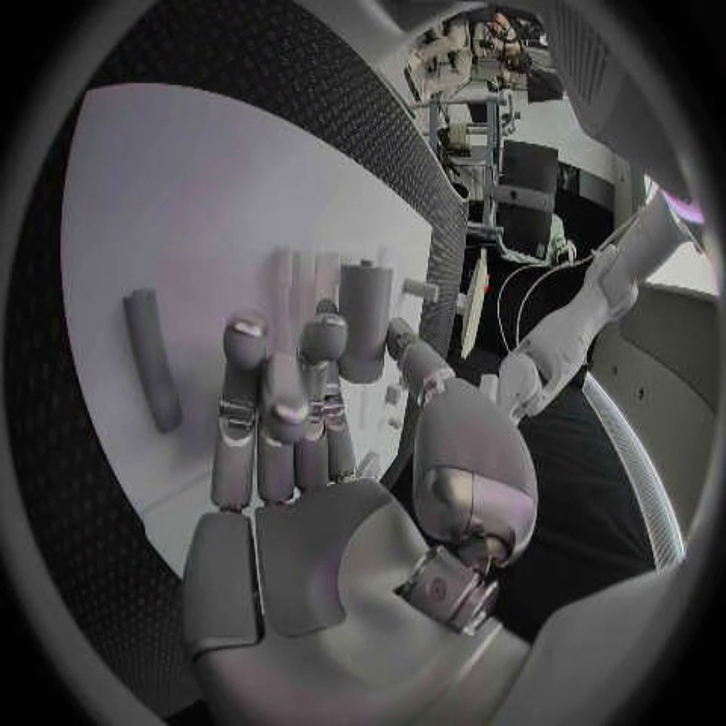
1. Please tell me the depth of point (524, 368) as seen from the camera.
29.5 cm.
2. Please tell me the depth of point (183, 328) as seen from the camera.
7.6 cm.
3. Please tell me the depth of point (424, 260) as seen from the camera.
29.0 cm.
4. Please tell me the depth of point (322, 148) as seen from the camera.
10.8 cm.
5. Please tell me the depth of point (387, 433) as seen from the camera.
33.5 cm.
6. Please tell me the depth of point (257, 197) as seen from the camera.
8.7 cm.
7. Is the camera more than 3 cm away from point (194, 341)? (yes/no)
Yes.
